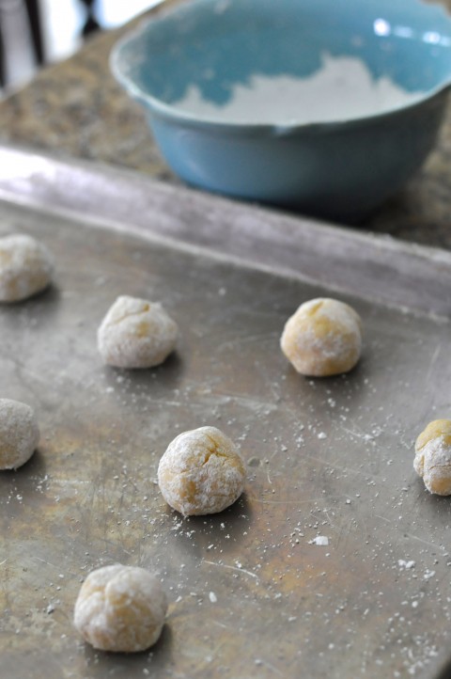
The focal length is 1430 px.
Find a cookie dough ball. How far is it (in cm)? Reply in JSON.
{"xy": [120, 608], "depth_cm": 49.5}
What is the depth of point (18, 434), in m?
0.562
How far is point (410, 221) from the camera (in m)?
0.688
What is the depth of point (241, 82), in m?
0.726
